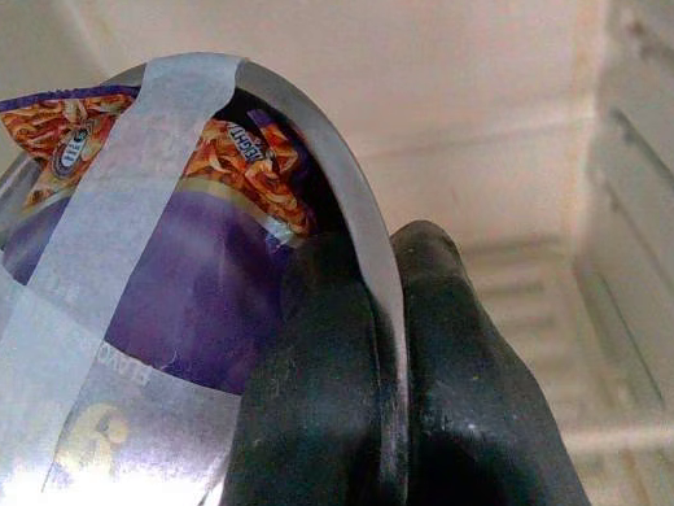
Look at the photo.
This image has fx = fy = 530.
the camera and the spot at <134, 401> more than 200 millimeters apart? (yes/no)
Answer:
no
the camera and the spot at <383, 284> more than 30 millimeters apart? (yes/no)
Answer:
yes
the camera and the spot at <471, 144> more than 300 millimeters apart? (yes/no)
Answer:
yes
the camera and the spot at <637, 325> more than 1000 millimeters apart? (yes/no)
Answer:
no
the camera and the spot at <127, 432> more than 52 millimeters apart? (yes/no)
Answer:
yes
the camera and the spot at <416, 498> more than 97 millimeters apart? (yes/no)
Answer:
no
